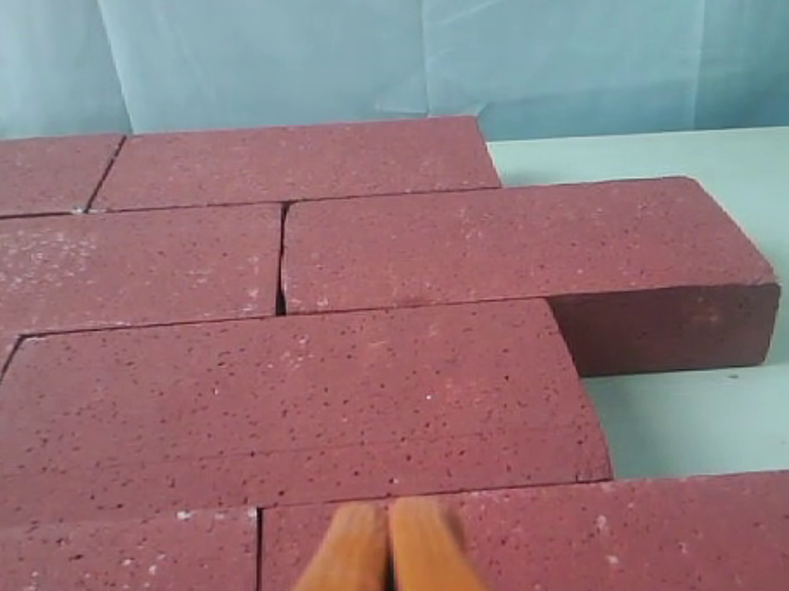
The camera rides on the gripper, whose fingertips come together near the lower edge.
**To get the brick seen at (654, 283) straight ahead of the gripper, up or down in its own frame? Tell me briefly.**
Go down.

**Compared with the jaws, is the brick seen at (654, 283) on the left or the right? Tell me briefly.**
Confirmed: right.

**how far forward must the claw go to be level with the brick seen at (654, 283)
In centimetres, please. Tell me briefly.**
About 28.2 cm, forward only.

